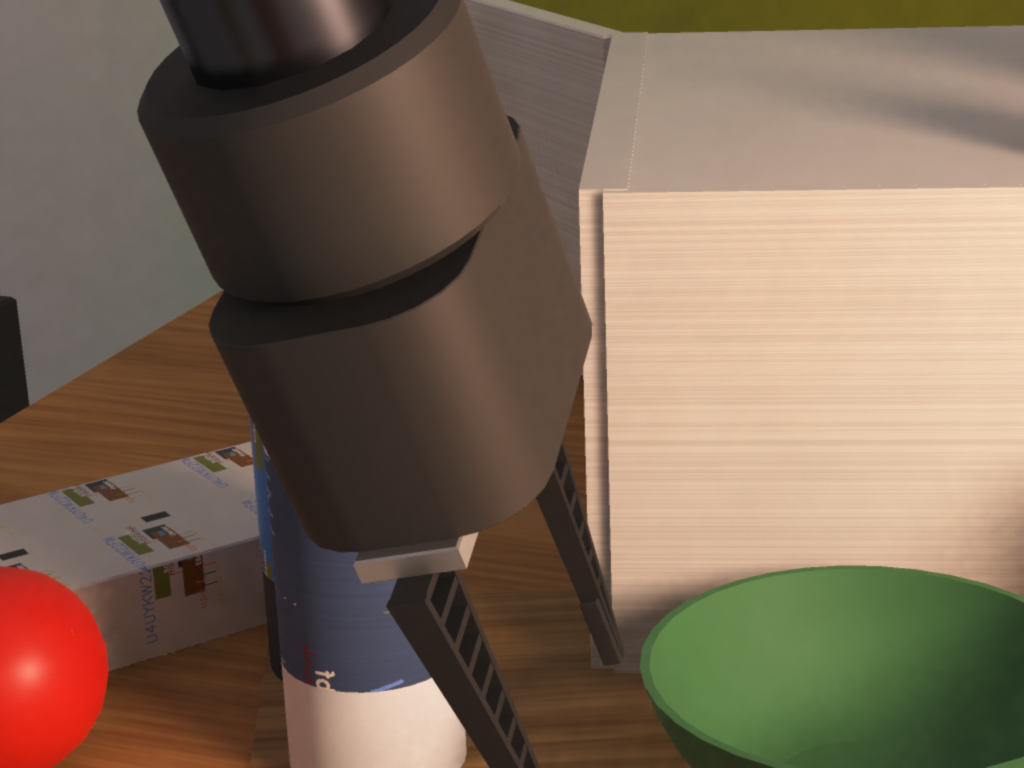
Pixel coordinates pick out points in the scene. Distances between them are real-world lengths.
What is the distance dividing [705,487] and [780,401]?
41 millimetres

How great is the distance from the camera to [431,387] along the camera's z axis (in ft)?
1.315

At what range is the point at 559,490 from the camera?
50.9 centimetres

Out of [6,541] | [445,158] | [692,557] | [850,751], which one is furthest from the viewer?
[6,541]

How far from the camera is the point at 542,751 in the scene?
2.287ft

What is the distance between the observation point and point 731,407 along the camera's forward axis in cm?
71.0

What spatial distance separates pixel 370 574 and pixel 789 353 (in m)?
0.306

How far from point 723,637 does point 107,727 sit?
0.219 metres

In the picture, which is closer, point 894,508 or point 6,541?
point 894,508

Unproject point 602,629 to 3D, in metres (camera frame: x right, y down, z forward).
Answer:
(0.023, 0.063, 0.530)

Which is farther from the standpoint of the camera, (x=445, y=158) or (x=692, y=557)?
(x=692, y=557)

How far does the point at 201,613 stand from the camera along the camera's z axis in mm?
779

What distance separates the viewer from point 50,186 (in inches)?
126.81

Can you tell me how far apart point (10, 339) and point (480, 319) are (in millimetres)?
1762

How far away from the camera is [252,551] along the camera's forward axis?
0.784 metres

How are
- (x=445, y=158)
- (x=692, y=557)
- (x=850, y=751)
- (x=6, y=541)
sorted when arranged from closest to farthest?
(x=445, y=158) < (x=850, y=751) < (x=692, y=557) < (x=6, y=541)

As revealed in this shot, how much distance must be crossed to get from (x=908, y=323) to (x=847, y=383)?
0.096ft

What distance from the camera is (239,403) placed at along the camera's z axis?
1035 millimetres

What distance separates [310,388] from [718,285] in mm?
313

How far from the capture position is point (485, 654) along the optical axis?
17.54 inches

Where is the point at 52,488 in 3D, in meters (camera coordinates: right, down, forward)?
(-0.209, 0.048, 0.937)

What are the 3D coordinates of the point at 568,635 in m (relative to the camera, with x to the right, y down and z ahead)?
(0.021, 0.095, 0.778)
